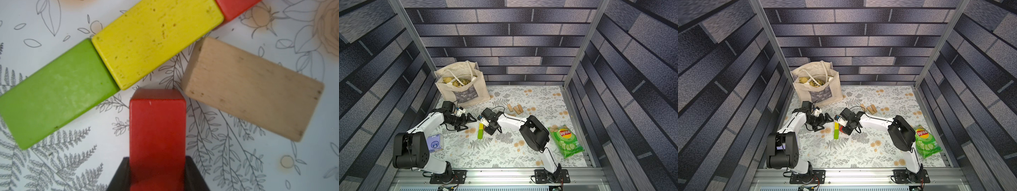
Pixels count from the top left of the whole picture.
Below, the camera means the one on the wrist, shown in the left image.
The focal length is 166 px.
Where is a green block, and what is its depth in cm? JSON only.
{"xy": [55, 94], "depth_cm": 8.6}
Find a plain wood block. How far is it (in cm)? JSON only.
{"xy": [251, 88], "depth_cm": 8.1}
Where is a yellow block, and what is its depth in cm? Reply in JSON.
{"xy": [158, 27], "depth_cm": 8.1}
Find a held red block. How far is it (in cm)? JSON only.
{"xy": [158, 124], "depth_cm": 8.2}
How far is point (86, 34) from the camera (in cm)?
11.3
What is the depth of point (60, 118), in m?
0.086
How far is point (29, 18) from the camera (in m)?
0.115
